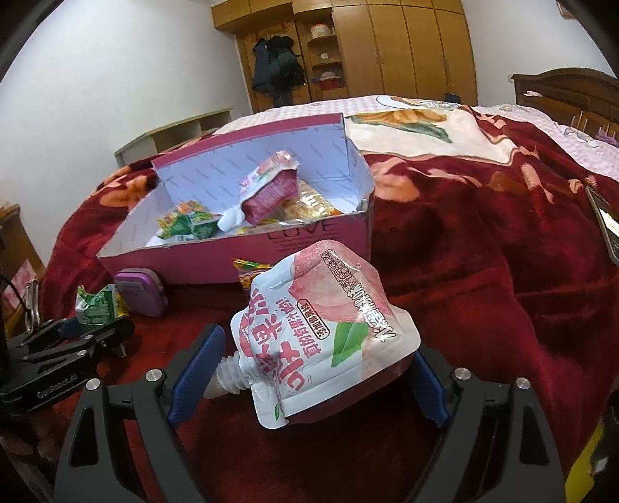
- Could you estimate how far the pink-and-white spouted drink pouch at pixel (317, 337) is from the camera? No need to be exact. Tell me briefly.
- Maybe 8 cm.
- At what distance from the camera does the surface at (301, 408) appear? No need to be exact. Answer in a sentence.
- I'd say 7 cm.
